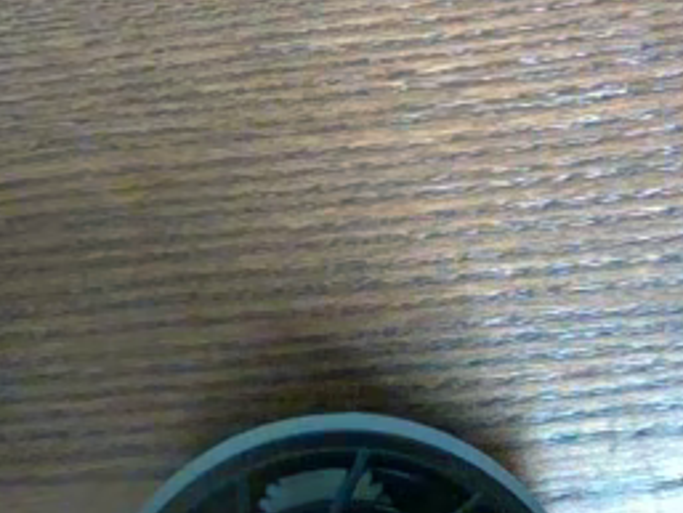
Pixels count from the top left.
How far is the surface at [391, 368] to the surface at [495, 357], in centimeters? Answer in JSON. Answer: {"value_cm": 1.3}
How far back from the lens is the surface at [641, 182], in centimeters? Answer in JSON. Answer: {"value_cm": 11.0}
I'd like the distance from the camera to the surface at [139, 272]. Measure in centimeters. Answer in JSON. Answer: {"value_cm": 10.8}
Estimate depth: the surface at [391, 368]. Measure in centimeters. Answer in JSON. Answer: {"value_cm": 10.8}
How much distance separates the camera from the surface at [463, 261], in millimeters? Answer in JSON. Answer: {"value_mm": 109}
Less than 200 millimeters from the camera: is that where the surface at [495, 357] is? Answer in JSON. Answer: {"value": true}
